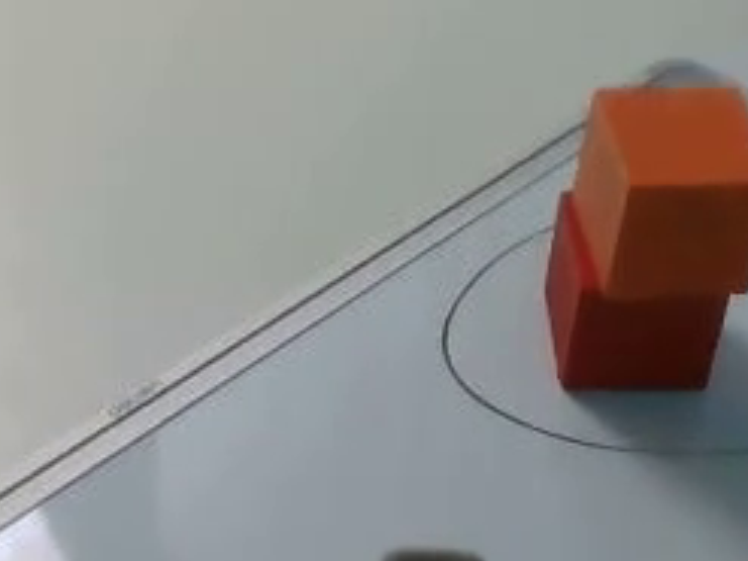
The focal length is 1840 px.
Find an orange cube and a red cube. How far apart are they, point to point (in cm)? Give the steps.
Orange cube: at (679, 192), depth ≈ 56.6 cm
Red cube: at (628, 329), depth ≈ 61.1 cm
Difference in the image plane ≈ 4.6 cm
Depth difference = 61.1 - 56.6 = 4.5 cm
Straight-line distance = sqrt(difference in the image plane^2 + depth difference^2) = sqrt(4.6^2 + 4.5^2) = 6.4 cm
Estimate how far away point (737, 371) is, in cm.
64.4
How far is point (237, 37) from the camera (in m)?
0.780
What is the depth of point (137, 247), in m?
0.679
